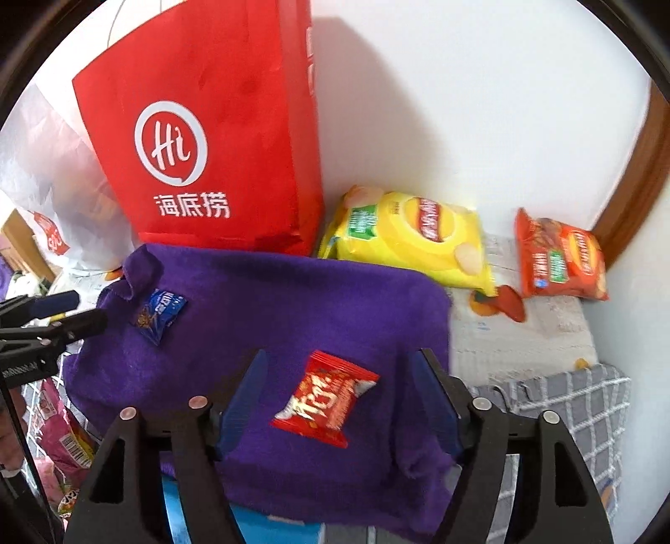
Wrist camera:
> Let me know the depth of point x=360, y=261. Round it. Spell it out.
Twenty-four centimetres
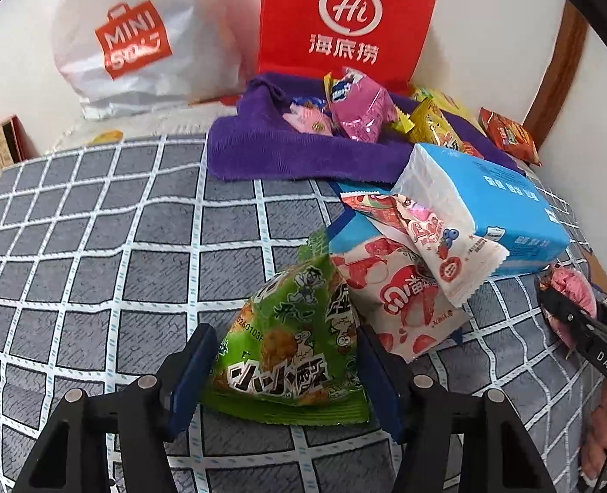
> Let me know the depth of point x=341, y=175. Round it. Spell it out.
Twenty centimetres
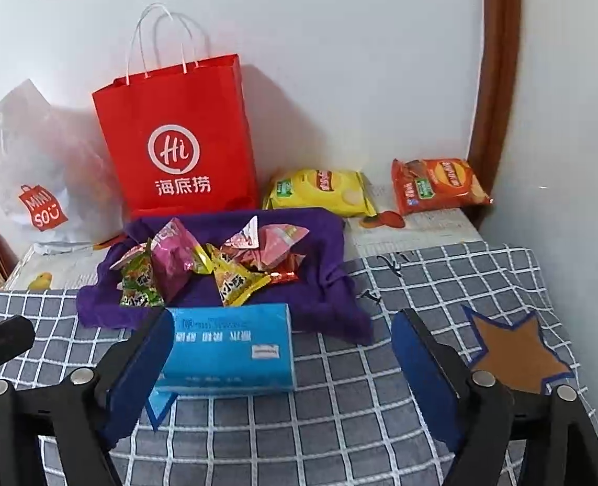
> Let me know the depth of point x=350, y=86. Round it. Spell it out.
Fifty-one centimetres
